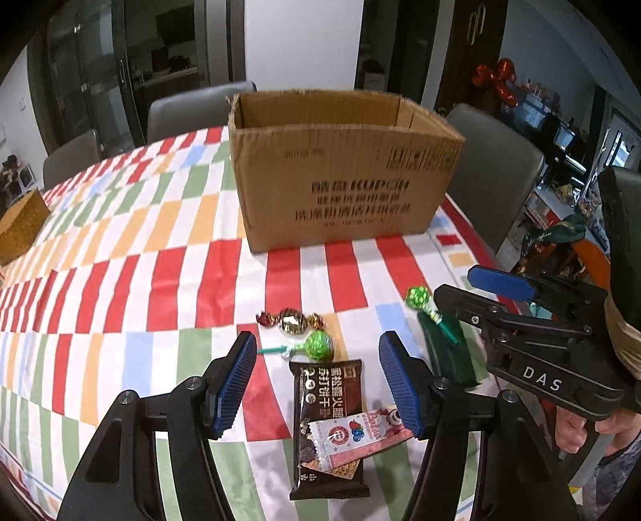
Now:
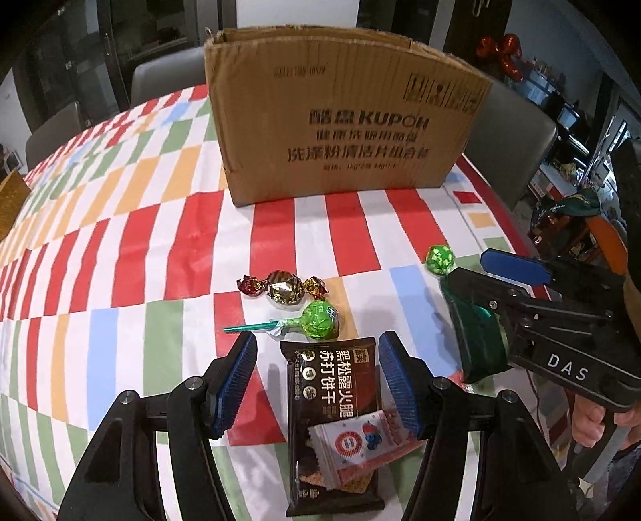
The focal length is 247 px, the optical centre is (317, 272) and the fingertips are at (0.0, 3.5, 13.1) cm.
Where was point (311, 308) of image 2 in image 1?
[312, 337]
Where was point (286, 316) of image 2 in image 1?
[293, 343]
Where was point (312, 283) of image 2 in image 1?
[313, 318]
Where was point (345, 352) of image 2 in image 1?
[338, 369]
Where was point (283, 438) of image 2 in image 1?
[289, 435]
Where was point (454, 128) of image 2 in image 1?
[432, 185]
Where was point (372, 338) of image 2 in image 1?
[359, 360]
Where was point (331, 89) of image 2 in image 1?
[328, 165]
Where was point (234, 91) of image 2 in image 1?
[253, 168]
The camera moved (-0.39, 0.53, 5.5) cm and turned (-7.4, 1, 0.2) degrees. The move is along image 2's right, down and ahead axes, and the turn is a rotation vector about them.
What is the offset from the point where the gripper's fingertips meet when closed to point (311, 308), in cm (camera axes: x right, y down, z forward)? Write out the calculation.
Match in image 1: (312, 337)
Lens distortion: small
Corrected for the turn = (312, 337) rotated by (7.4, -1, -0.2) degrees = (308, 304)
Disparity in y = 304 - 308 = -4 px, too small to triangulate
Estimated depth: about 15.4 cm
Right of the camera = (x - centre x) * depth / focal length = (311 - 317) * 15.4 / 247 = -0.4 cm
Down from the camera = (y - centre y) * depth / focal length = (308 - 272) * 15.4 / 247 = 2.2 cm
From the fingertips = (right, down, depth) - fingertips = (-0.4, 2.2, 15.4) - (0.0, 3.5, 13.1) = (-0.4, -1.3, 2.3) cm
Would the fingertips close on that exact spot? no
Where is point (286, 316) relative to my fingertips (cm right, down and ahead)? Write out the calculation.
Match in image 1: (293, 343)
Lens distortion: small
Corrected for the turn = (293, 343) rotated by (7.4, -1, -0.2) degrees = (290, 310)
Disparity in y = 310 - 316 = -6 px, too small to triangulate
Estimated depth: about 17.2 cm
Right of the camera = (x - centre x) * depth / focal length = (286 - 317) * 17.2 / 247 = -2.2 cm
Down from the camera = (y - centre y) * depth / focal length = (316 - 272) * 17.2 / 247 = 3.1 cm
From the fingertips = (right, down, depth) - fingertips = (-2.2, 3.1, 17.2) - (0.0, 3.5, 13.1) = (-2.2, -0.4, 4.1) cm
Would the fingertips close on that exact spot? no
